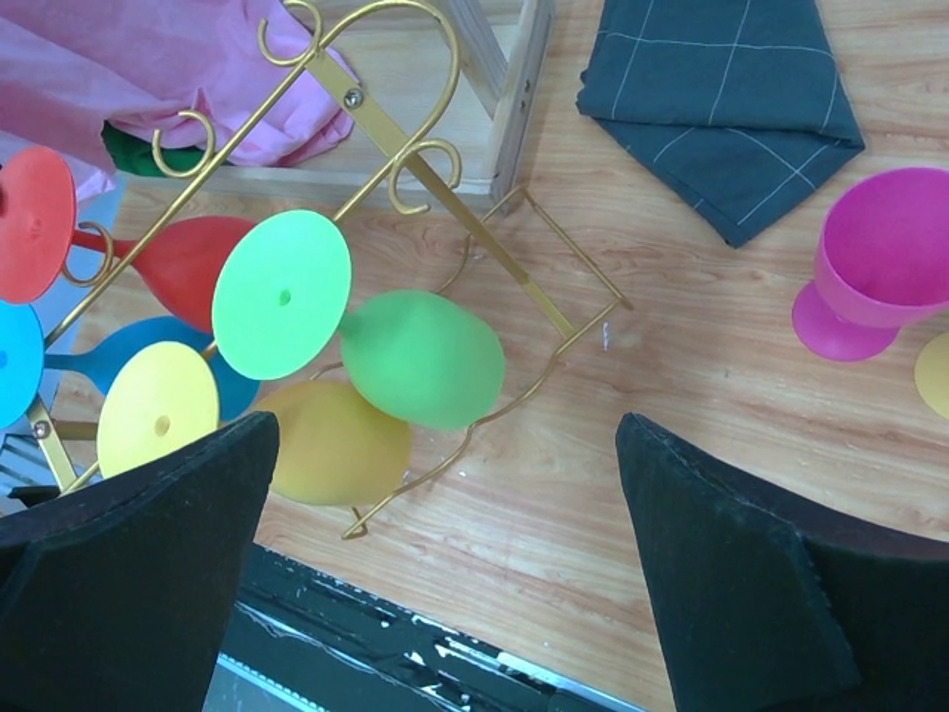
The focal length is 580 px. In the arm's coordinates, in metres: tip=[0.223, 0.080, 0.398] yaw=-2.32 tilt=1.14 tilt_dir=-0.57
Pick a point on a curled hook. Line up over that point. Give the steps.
Curled hook: at (209, 155)
Going straight down, the gripper lands at: (624, 474)
Gap right in the image ≈ -0.151 m
Gap up in the image ≈ 0.143 m
Image right, in the arm's axes = (cos(yaw), sin(yaw)) = (cos(-2.32), sin(-2.32)) = (-0.681, -0.732)
Image up, in the arm's axes = (-sin(yaw), cos(yaw)) = (0.732, -0.681)
Move = gap right × image right + gap up × image up = -0.151 × (-0.681, -0.732) + 0.143 × (0.732, -0.681) = (0.208, 0.013) m
New position = tip + move = (0.223, 0.080) + (0.208, 0.013) = (0.431, 0.093) m
Distance to move = √(0.208² + 0.013²) = 0.208 m
Lined up before the move (within 0.02 m)? 0.208 ≥ 0.02, so no
